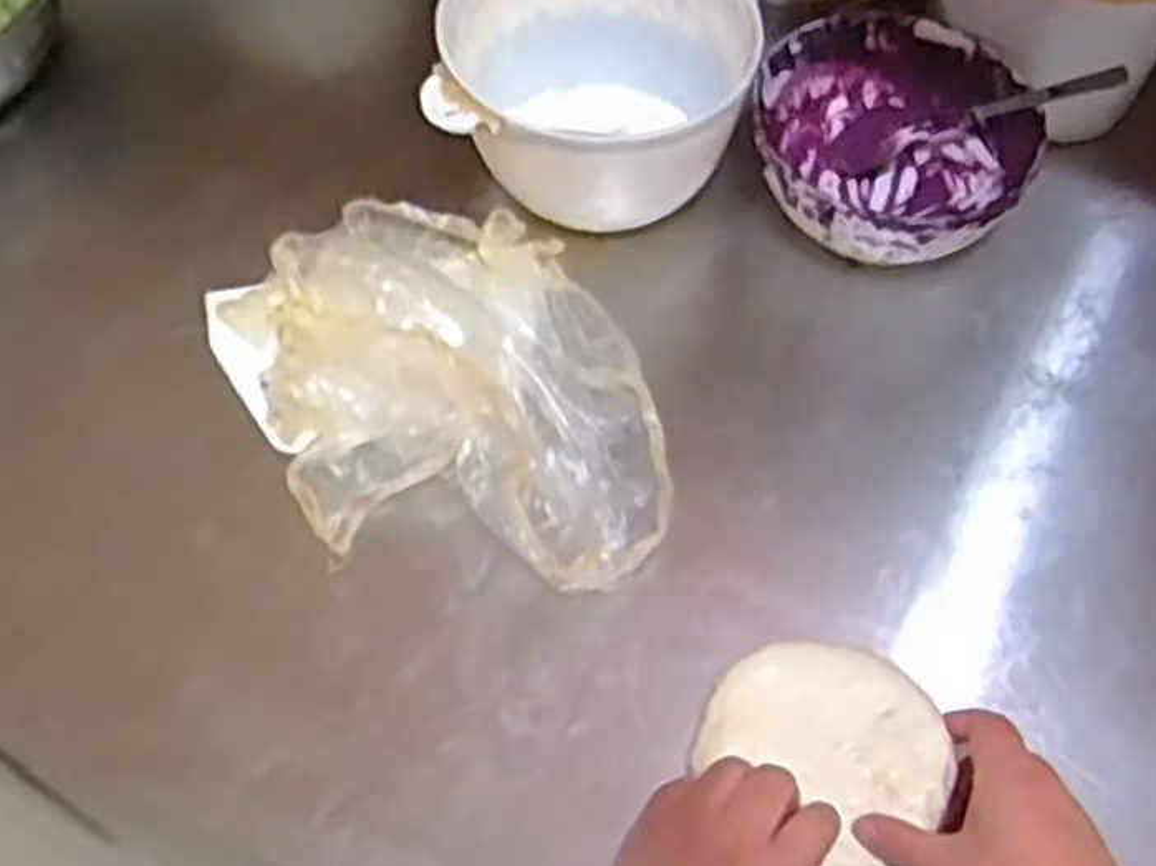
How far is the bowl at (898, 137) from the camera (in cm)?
78.2
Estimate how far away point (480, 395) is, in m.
0.646
